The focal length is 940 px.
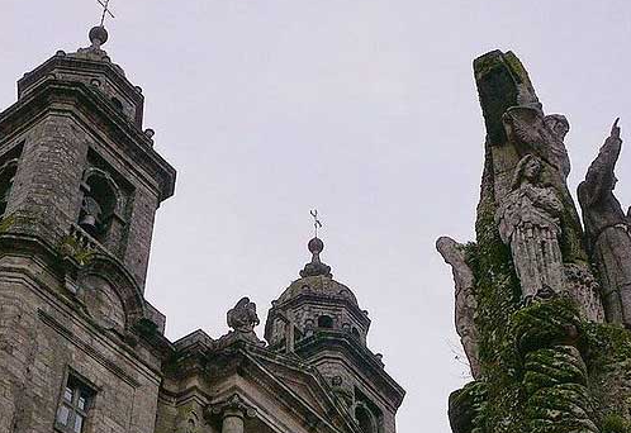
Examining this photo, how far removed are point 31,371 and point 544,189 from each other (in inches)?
357

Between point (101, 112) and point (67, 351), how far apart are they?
19.6ft

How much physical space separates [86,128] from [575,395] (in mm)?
14840

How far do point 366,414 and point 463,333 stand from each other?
20788 mm

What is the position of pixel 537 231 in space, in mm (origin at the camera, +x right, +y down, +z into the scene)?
(1291, 87, 5541)

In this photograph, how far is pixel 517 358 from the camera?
475cm

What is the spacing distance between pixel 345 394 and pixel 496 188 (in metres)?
19.5

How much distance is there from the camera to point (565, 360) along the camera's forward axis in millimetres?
4509

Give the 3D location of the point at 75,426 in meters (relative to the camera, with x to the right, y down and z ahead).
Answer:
(-3.45, 3.01, 13.27)

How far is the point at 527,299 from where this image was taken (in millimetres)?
5111

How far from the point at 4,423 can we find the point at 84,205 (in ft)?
19.2

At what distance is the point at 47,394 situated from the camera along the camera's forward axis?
1290cm

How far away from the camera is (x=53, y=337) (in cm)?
1362

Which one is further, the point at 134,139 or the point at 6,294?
the point at 134,139

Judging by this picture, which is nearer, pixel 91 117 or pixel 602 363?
pixel 602 363

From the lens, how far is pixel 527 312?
4750 millimetres

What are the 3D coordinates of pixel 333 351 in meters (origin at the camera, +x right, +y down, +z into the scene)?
(0.51, 3.75, 26.08)

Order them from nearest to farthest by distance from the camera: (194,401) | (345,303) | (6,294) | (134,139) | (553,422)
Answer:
(553,422), (6,294), (194,401), (134,139), (345,303)

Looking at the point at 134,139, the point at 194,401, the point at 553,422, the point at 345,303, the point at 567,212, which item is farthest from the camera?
the point at 345,303

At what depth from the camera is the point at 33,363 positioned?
12976 millimetres

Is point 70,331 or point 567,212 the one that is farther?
point 70,331

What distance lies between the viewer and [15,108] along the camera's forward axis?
17.9 m

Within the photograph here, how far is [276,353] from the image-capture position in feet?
58.0
